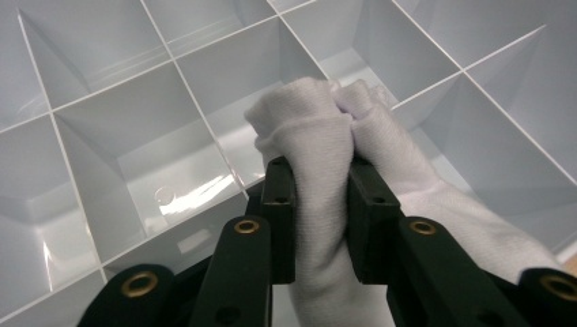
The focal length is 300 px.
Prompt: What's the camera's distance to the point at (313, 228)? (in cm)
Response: approx. 9.4 cm

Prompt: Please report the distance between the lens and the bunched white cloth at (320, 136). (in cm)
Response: approx. 9.3 cm

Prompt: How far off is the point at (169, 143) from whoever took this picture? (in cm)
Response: approx. 25.7 cm

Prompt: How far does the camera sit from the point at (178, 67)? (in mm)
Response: approx. 213 mm

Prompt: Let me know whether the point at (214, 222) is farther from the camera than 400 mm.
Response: no

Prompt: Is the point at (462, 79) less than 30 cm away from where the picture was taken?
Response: yes

